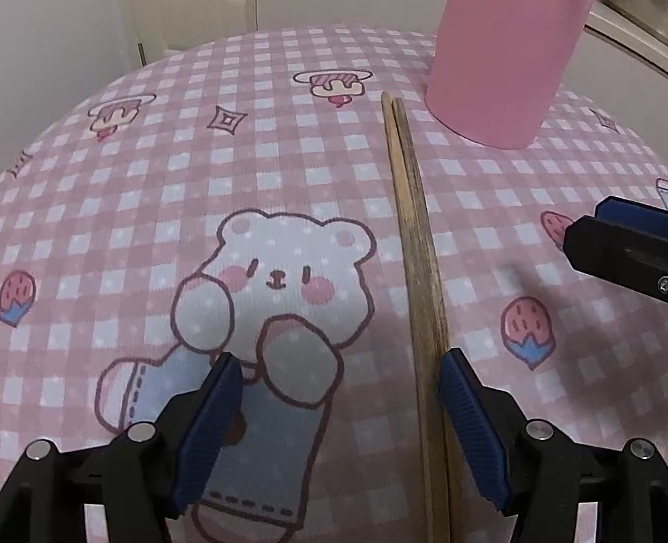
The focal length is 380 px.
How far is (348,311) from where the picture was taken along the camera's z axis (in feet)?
0.46

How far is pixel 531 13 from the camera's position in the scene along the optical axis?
0.434 feet

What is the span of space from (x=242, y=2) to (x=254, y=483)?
125.0cm

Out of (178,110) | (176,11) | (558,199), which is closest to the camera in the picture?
(558,199)

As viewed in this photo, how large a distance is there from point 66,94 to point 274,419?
1603mm

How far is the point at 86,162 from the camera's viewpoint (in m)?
0.18

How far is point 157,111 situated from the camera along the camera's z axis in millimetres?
212

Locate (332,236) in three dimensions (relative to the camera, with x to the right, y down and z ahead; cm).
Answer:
(-0.1, -1.5, 16.1)

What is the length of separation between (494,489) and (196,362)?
0.340 feet

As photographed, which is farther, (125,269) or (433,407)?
(125,269)

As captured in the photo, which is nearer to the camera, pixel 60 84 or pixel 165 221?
pixel 165 221

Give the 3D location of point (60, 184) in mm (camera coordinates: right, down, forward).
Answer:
(-159, -49, 174)

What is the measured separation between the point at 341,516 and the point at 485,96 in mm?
208

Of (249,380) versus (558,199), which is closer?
(249,380)

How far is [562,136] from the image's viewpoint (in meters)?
0.22

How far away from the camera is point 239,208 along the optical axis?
0.549 ft

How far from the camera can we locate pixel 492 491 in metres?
0.07

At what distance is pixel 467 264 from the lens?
15.6 cm

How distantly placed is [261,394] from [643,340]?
0.17 m

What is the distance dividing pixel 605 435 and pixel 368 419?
3.87 inches

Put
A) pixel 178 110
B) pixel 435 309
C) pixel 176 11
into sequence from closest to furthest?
pixel 435 309
pixel 178 110
pixel 176 11

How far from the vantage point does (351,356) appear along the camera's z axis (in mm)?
132

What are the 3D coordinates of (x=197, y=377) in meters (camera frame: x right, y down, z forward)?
(-0.048, 0.037, 0.124)
